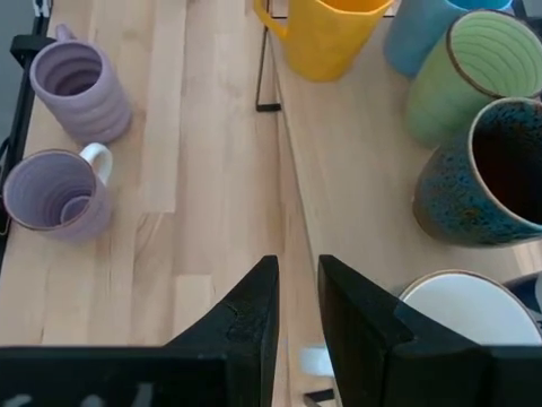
Where along the depth axis is the point at <141, 175>, counting from the camera, in m?
Answer:
0.475 meters
camera to the point at <5, 247> longer than camera to the point at <461, 295>? Yes or no?
Answer:
yes
So how far away from us is the point at <323, 198> in this picture, in m?
Answer:
0.341 meters
So how far away from us is the point at <226, 207> in this picture, in m?
Answer:
0.477 meters
What's the distance between the point at <323, 198> and the point at <31, 161>, in m?
Answer:
0.295 meters
How far is the point at <125, 40> from me, looking through this camera, in m?
Answer:
0.540 meters
What's the distance to the point at <31, 161> from the camera position, in m?
Answer:
0.364 meters
